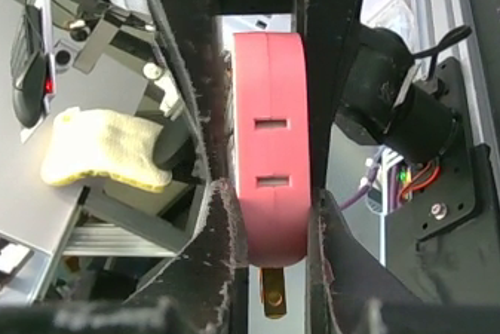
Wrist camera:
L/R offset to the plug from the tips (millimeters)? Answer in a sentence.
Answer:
The side-to-side move that centers the gripper on the plug is 2 mm to the left.
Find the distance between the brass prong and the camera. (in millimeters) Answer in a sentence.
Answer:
Measured from the camera, the brass prong is 134 mm away.
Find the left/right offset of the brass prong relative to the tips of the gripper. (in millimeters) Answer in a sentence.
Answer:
To be in line with the brass prong, the fingertips should slide 2 mm to the left.
